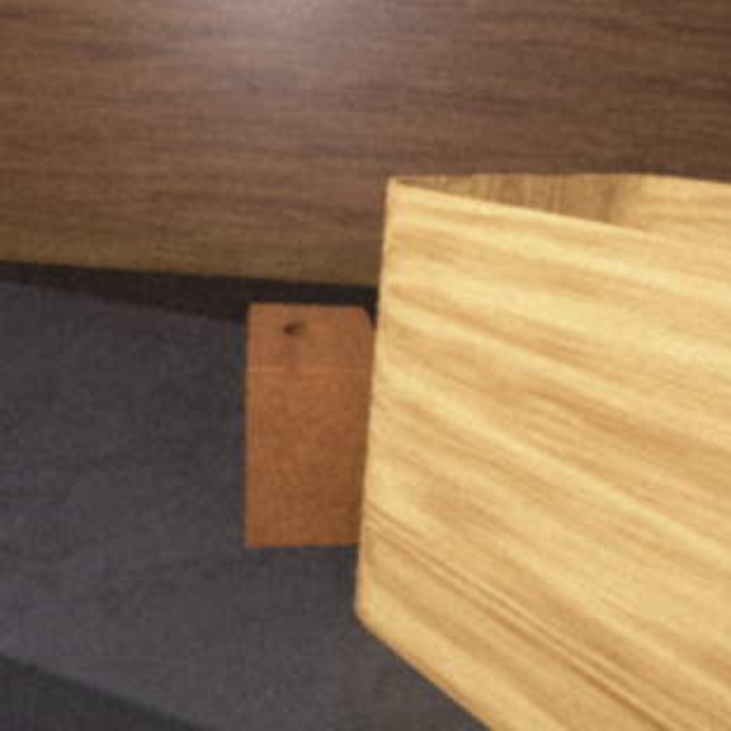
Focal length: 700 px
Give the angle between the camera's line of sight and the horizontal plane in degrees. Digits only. 20
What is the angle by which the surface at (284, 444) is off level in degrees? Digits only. 90
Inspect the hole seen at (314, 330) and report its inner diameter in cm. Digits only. 2.6
